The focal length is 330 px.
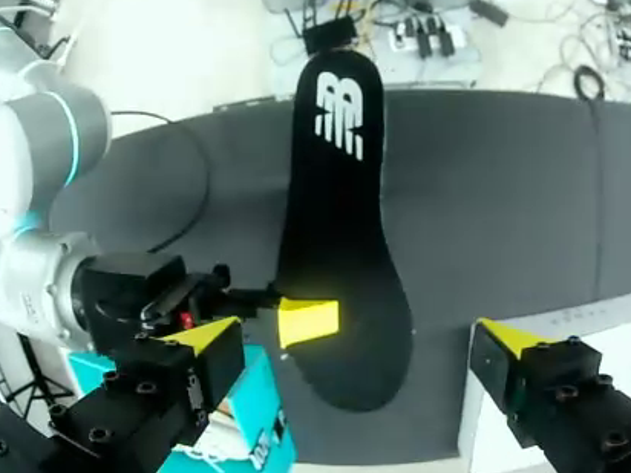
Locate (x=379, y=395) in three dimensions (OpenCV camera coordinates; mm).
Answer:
(43, 119, 215)

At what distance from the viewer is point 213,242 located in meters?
0.53

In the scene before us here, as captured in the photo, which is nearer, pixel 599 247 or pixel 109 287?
pixel 109 287

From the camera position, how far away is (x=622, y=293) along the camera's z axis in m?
0.40

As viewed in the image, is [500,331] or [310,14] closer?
[500,331]

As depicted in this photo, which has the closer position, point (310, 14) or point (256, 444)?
point (256, 444)

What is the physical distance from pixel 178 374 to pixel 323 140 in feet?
0.52

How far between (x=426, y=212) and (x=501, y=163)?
0.458 feet

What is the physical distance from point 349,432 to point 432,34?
1205 millimetres

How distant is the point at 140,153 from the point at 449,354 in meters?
0.66

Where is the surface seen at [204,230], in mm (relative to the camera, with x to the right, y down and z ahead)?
(-189, -7, 529)

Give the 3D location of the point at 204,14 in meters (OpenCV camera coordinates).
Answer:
(-0.574, -1.024, 1.213)

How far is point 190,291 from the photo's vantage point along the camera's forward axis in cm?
20.6

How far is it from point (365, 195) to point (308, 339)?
96 millimetres

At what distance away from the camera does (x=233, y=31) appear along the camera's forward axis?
3.926 ft

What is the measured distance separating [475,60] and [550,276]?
90.1 centimetres

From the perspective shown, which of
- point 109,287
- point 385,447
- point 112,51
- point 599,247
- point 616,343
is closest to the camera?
point 109,287

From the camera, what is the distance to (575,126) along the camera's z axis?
0.38 m

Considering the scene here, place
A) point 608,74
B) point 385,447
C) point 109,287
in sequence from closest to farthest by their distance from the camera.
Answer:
point 109,287
point 385,447
point 608,74

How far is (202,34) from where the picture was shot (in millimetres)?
1228

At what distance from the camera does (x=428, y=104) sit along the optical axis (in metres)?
0.42

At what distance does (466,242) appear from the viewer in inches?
17.58

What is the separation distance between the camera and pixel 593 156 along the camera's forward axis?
376 mm
